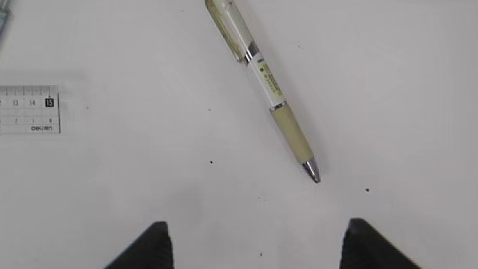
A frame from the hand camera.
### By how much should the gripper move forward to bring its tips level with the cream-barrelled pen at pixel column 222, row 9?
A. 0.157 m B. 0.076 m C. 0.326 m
A. 0.157 m

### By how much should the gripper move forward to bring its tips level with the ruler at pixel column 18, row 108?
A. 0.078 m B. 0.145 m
B. 0.145 m

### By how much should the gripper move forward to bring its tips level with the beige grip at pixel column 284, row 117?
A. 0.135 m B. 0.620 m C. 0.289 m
A. 0.135 m

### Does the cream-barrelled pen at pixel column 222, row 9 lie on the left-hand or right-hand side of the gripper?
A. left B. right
A. left

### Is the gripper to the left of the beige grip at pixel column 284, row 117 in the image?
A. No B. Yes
B. Yes

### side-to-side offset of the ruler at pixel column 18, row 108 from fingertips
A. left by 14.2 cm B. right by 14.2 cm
A. left by 14.2 cm

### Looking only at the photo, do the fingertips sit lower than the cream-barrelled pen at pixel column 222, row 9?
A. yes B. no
A. yes

